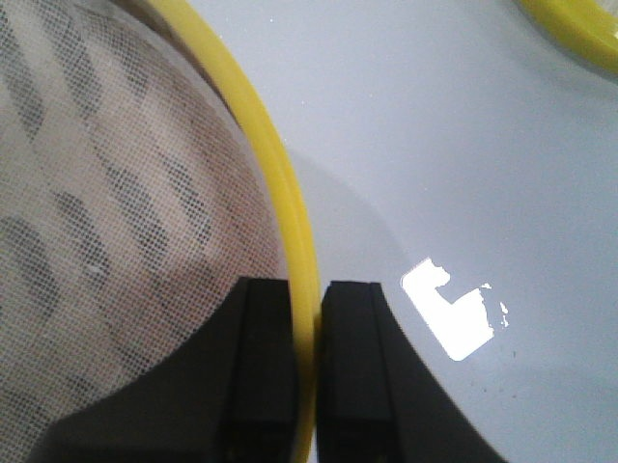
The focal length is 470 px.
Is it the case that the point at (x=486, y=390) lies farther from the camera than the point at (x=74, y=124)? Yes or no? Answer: yes
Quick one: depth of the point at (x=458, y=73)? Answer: ~9.4 inches
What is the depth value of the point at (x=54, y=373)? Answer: ~5.6 inches
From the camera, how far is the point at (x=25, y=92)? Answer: ~5.8 inches
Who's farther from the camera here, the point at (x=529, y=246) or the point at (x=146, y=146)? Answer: the point at (x=529, y=246)
